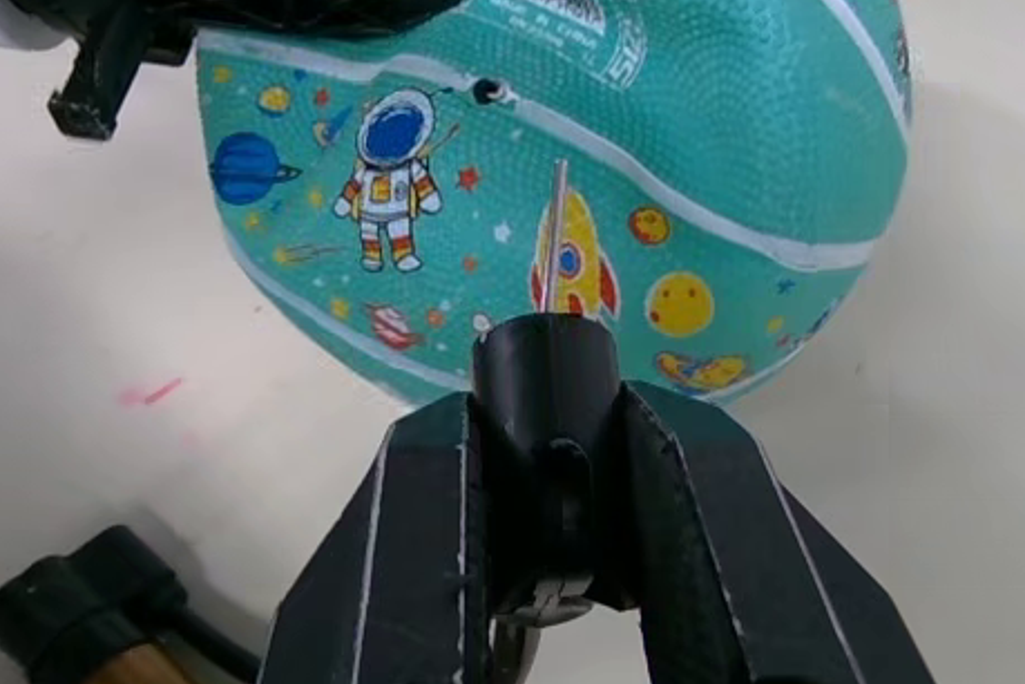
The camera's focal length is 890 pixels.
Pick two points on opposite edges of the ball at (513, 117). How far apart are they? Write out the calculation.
True size ~ 16.6 cm
Endpoints: (204, 117), (907, 117)
Apparent size = 907 - 204 = 703 px
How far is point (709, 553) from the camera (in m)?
0.07
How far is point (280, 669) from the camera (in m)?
0.06
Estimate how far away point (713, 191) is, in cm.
18.1
